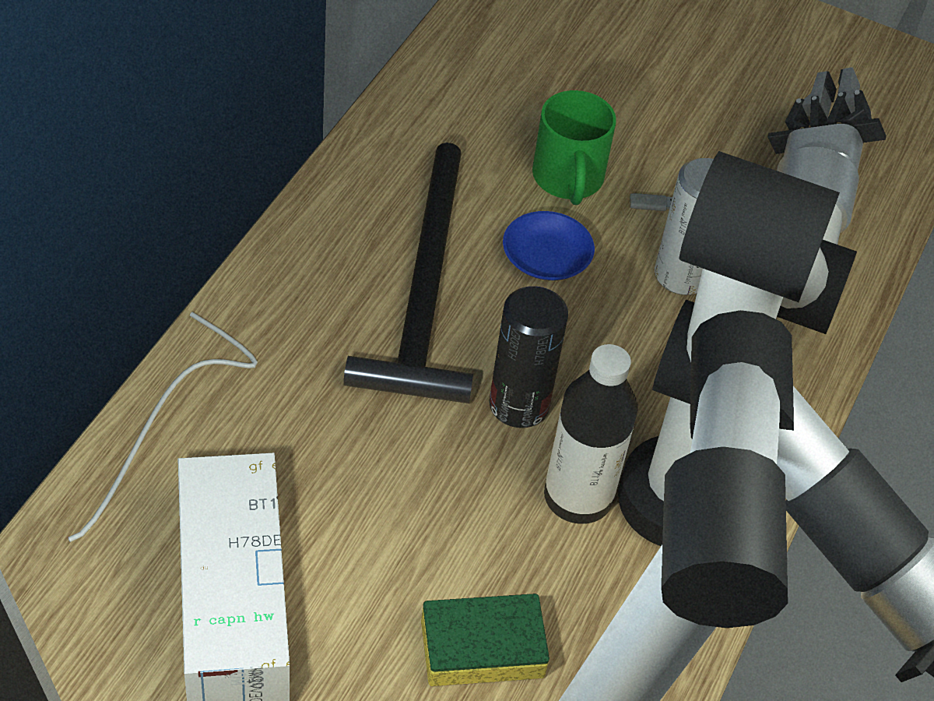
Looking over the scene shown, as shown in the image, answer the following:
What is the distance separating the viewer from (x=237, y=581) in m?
1.27

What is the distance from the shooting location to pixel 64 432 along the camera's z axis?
2.04 m

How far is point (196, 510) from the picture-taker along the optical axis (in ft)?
4.27

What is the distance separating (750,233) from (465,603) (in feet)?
1.37

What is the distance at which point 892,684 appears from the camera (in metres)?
2.35

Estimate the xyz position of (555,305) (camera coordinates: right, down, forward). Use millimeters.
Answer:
(72, -36, 1387)

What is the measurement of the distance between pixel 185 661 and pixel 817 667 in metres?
1.34

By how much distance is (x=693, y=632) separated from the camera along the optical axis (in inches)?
34.50

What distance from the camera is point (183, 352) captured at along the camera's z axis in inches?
58.83

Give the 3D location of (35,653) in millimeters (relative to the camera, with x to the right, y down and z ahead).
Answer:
(-297, 208, 1171)

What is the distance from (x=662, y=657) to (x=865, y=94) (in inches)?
40.51

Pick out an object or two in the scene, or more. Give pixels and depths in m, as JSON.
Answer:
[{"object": "plug", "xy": [650, 202], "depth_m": 1.646}]

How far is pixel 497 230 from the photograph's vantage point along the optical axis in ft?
5.30

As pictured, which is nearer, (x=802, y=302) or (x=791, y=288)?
(x=791, y=288)

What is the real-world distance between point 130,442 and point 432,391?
259 millimetres

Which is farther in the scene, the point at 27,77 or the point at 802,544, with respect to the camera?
the point at 802,544

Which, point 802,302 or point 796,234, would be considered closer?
point 796,234

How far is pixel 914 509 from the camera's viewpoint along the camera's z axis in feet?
8.33
